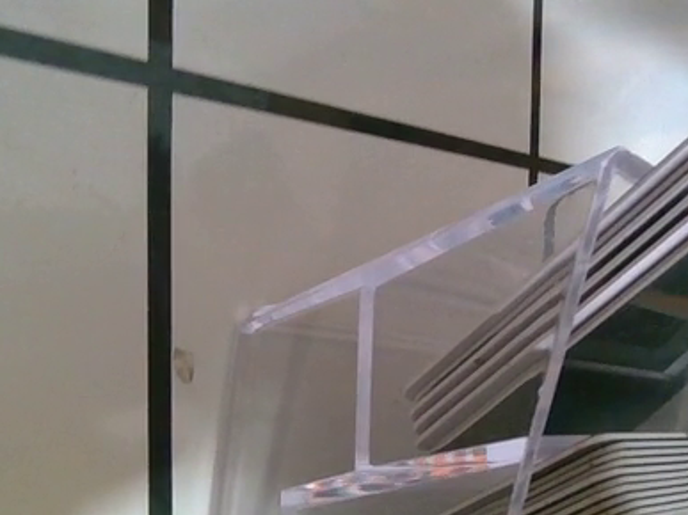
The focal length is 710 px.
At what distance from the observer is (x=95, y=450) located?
0.338ft

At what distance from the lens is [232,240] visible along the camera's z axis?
0.391ft

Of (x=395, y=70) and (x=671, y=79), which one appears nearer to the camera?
(x=395, y=70)

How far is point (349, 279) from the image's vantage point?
0.446 ft

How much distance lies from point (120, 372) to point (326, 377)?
0.040 metres

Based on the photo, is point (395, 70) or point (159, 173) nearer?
point (159, 173)

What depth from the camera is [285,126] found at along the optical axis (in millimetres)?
127

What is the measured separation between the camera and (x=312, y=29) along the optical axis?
0.430 feet

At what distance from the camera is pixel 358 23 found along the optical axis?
0.139m

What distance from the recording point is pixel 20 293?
0.319ft

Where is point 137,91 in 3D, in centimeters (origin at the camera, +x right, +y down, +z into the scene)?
(-3.0, -2.4, 10.9)

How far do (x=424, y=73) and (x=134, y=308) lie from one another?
3.13 inches

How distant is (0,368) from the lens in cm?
9.5

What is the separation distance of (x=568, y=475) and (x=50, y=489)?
72 mm

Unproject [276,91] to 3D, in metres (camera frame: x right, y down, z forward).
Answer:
(-0.011, -0.028, 0.126)

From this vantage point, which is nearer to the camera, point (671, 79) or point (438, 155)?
point (438, 155)

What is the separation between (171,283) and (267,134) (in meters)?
0.031

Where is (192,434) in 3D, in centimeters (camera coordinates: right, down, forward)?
(-2.4, 2.9, 11.3)

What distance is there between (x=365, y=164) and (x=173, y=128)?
0.133ft

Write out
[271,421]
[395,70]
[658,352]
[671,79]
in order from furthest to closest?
[671,79]
[395,70]
[271,421]
[658,352]

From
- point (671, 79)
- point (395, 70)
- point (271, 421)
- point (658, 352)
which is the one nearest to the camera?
point (658, 352)

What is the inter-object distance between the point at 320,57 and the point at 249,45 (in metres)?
0.015

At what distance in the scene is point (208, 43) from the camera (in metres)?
0.117
